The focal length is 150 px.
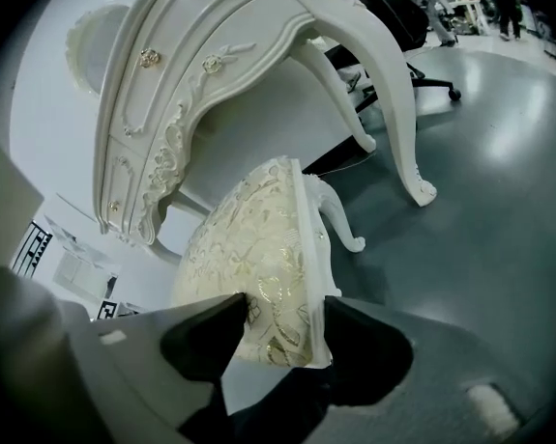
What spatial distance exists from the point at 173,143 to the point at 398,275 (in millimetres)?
649

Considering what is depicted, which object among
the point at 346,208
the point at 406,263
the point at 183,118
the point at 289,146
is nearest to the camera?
the point at 183,118

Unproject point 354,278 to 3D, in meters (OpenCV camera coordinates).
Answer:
(0.256, 0.189, 0.436)

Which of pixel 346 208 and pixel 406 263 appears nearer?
pixel 406 263

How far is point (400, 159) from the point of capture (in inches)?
10.83

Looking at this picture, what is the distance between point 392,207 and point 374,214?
68 mm

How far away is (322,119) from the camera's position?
56.7 centimetres

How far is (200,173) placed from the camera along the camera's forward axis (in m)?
0.729

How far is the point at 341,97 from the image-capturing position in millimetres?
426

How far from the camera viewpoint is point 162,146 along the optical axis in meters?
0.236

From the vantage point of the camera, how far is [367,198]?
0.520 meters

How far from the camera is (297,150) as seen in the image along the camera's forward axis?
0.678 m

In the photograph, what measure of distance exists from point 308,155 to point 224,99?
58.5 cm

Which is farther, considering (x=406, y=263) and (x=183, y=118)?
(x=406, y=263)

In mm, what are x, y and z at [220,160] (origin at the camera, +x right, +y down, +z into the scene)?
(-289, -312, 693)

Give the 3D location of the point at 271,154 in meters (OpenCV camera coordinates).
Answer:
(-0.035, -0.332, 0.691)

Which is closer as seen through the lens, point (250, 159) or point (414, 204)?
point (414, 204)

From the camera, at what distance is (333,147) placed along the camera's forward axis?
26.15 inches

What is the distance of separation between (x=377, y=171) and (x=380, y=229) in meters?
0.270

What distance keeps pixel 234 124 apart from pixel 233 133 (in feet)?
0.131

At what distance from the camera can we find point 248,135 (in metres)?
0.614

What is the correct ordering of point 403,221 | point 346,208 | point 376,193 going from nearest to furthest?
point 403,221
point 376,193
point 346,208

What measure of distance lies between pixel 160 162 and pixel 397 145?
0.527 meters
